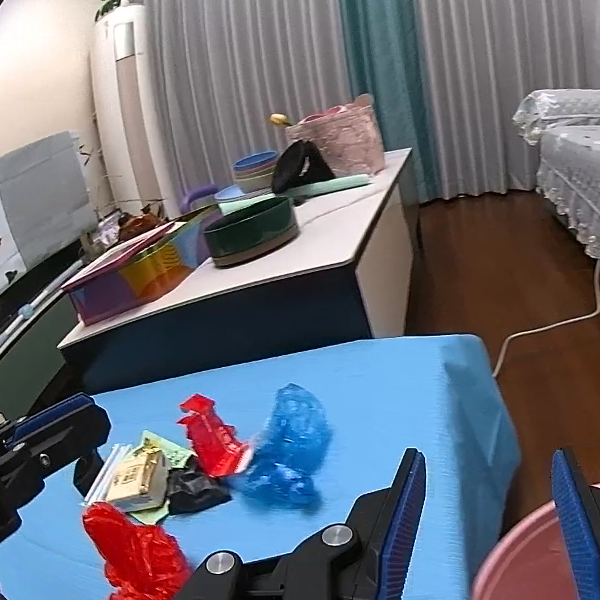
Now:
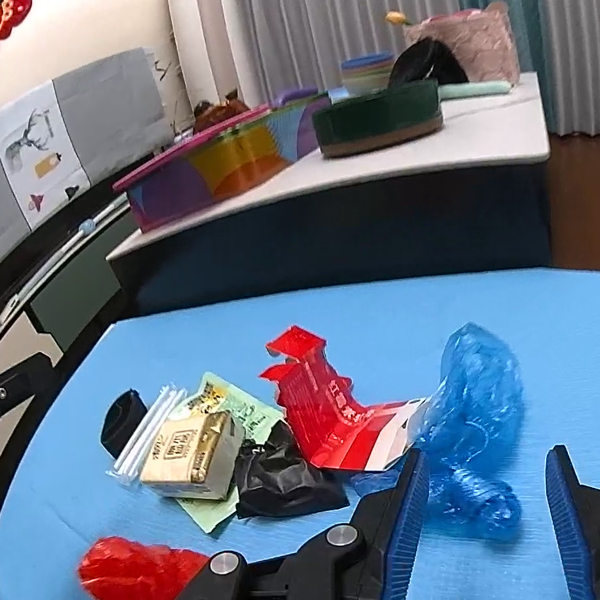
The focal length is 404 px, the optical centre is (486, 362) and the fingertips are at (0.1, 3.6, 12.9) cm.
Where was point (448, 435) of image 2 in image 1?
[272, 446]
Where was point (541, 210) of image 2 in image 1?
[358, 297]
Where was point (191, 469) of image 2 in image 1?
[139, 486]
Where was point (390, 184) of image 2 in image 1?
[254, 291]
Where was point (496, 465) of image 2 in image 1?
[306, 465]
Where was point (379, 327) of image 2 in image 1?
[253, 391]
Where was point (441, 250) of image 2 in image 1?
[294, 333]
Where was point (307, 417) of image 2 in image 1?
[206, 449]
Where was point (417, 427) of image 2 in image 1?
[257, 443]
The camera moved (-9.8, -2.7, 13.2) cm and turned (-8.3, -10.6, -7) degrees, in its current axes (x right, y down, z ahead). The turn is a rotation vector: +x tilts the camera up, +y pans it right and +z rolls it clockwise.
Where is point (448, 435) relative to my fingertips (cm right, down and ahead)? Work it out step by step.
In image 1: (272, 446)
Lens distortion: too large to triangulate
Depth by eye ≈ 17.5 cm
Right of the camera = (x - centre x) · depth / focal length = (448 - 486) · 17.5 / 404 = -1.6 cm
Down from the camera = (y - centre y) · depth / focal length = (435 - 362) · 17.5 / 404 = 3.2 cm
Offset = (right, down, depth) - fingertips = (-1.6, 3.2, 17.5) - (0.1, 3.6, 12.9) = (-1.7, -0.4, 4.6) cm
Between the fingers? no
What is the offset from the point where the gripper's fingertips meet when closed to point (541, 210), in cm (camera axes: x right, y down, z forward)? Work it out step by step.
In image 1: (358, 297)
Lens distortion: too large to triangulate
Depth by eye ≈ 30.4 cm
Right of the camera ≈ 4.4 cm
Down from the camera ≈ -12.1 cm
Offset = (right, down, depth) - fingertips = (4.4, -12.1, 30.4) - (0.1, 3.6, 12.9) = (4.3, -15.7, 17.5) cm
Between the fingers? no
